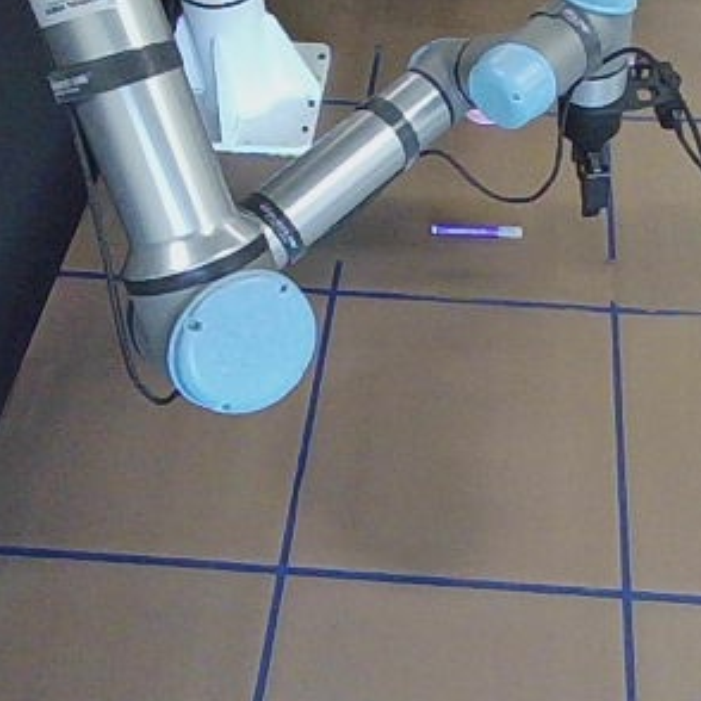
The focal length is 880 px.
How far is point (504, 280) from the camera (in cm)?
126.8
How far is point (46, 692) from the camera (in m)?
0.947
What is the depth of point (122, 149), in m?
0.631
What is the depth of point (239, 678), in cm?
95.6
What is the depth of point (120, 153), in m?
0.634
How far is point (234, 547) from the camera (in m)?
1.037
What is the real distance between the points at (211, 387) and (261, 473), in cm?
45.3
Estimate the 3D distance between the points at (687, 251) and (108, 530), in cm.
87.4
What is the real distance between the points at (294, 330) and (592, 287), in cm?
65.8
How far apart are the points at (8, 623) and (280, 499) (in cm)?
32.4
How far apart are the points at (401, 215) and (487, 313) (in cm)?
22.7
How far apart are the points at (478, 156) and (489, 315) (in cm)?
32.0
